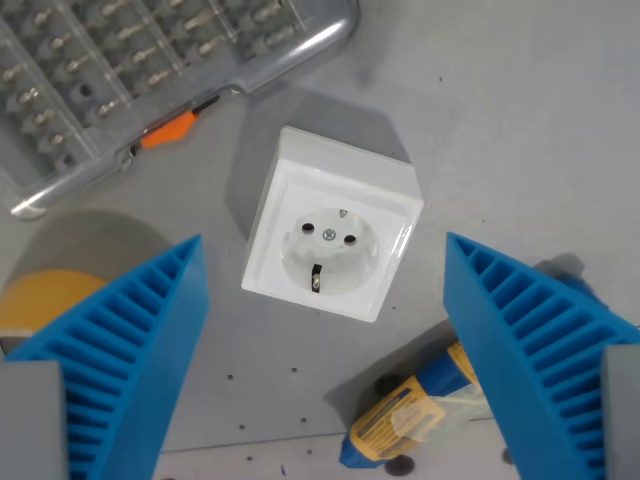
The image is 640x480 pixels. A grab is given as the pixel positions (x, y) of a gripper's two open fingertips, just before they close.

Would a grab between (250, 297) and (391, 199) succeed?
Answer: No

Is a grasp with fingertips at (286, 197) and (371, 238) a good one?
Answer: No

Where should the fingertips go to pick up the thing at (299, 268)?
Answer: [[238, 192], [415, 242]]

